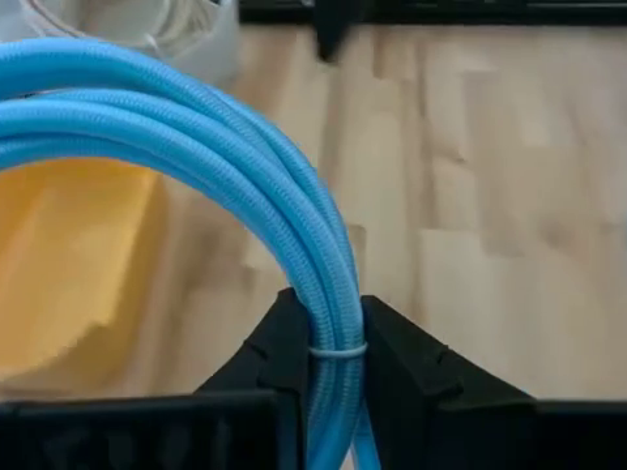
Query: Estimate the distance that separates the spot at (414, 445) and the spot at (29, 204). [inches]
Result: About 15.0 inches
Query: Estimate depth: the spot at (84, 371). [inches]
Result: About 9.5 inches
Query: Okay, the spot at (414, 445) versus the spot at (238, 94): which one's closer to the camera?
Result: The spot at (414, 445)
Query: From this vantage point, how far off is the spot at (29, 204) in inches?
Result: About 13.5 inches
